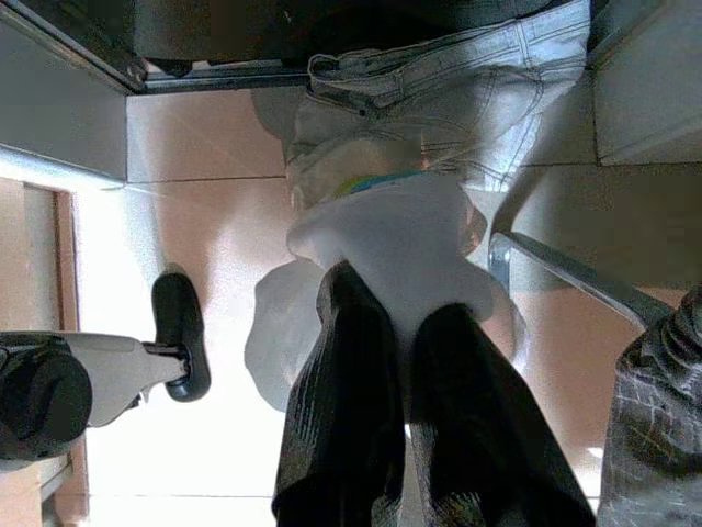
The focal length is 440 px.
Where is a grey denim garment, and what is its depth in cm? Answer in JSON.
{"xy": [464, 96], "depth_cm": 52.0}
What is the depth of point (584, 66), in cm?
56.3
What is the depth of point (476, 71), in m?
0.568
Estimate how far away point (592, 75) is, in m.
0.597
